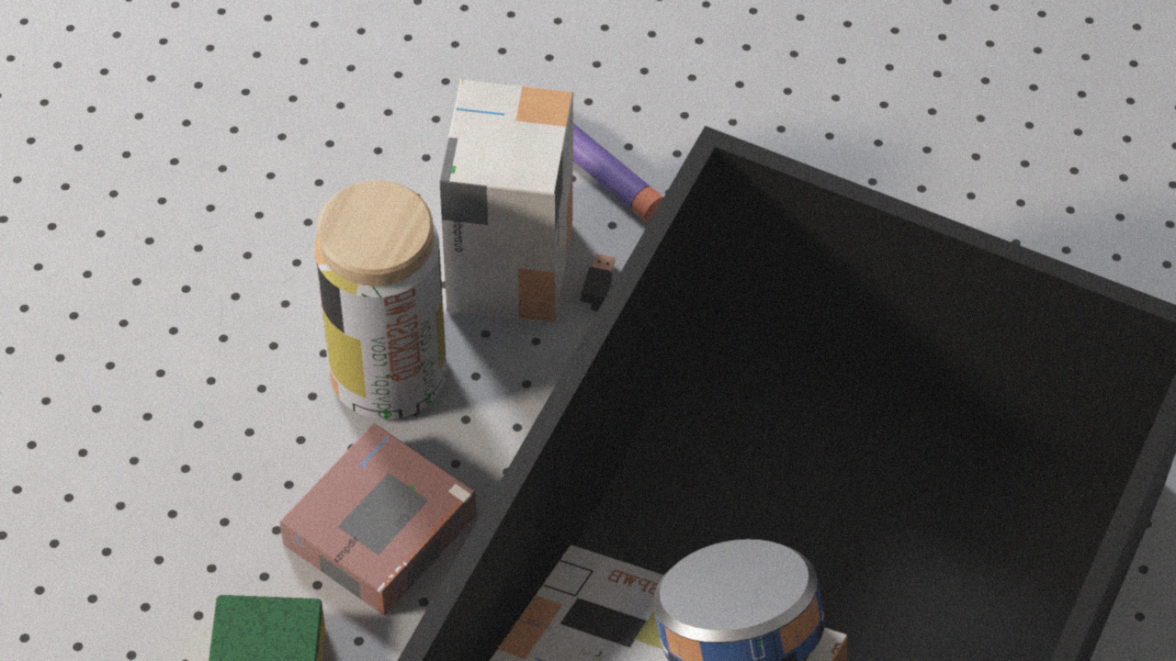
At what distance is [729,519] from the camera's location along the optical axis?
1.668 meters

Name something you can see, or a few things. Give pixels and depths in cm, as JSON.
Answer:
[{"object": "jar", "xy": [381, 299], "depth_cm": 159.6}, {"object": "marker", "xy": [615, 175], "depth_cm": 178.4}]

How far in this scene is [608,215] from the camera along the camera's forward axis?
179.0 centimetres

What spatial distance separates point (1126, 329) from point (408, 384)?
1.339 feet

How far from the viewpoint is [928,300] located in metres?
1.630

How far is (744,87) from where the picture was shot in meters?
1.845

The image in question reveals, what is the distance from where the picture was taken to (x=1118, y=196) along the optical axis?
5.908 ft

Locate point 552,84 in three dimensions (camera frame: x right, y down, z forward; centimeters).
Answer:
(-2.2, -15.6, 184.6)

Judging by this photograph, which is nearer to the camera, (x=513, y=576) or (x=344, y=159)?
(x=513, y=576)

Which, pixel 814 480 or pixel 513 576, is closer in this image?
pixel 513 576

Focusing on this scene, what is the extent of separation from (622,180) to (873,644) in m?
0.339

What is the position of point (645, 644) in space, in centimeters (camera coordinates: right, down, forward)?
(3.0, 16.4, 151.9)

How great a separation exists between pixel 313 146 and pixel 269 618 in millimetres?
349

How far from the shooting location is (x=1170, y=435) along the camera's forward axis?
1.506m

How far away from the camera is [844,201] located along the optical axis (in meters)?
1.592

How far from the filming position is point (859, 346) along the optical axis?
66.80 inches

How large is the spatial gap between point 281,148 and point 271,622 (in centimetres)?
35.1

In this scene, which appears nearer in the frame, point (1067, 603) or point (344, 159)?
point (1067, 603)
